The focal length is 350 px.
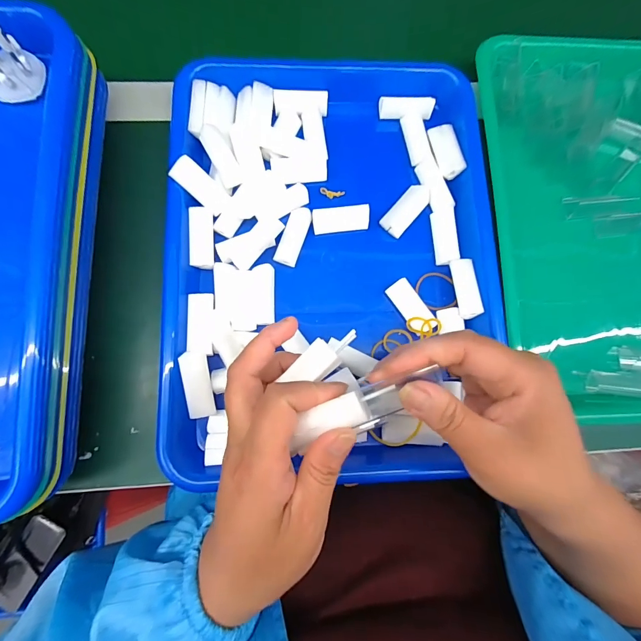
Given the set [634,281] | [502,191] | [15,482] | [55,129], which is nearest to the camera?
[15,482]

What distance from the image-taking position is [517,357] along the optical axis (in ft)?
0.55

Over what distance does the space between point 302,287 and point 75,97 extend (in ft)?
0.66

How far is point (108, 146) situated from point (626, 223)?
0.45 meters

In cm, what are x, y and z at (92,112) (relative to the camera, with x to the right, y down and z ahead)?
(-16.8, -15.3, 25.8)

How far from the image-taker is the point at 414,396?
0.17m

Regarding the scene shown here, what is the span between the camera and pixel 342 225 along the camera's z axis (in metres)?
0.29

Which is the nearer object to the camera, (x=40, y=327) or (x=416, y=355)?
(x=416, y=355)

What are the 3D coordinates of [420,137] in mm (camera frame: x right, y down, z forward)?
(86, -158, 302)

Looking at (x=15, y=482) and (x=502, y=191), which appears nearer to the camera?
(x=15, y=482)

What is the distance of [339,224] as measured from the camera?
0.946 feet

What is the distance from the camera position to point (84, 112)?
0.25 metres

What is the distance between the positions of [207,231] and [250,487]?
19.3cm

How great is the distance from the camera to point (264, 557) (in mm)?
162

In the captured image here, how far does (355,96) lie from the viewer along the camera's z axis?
0.31 meters

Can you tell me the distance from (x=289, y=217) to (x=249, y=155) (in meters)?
0.06

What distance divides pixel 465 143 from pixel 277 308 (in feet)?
0.69

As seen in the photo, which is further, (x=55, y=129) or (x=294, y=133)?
(x=294, y=133)

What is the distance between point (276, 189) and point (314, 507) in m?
0.23

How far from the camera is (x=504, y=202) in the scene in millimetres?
282

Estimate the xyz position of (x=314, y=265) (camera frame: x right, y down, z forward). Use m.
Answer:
(-0.005, -0.045, 0.287)

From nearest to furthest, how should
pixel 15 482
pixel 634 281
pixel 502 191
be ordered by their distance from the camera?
pixel 15 482, pixel 502 191, pixel 634 281

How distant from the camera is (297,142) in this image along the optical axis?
297mm
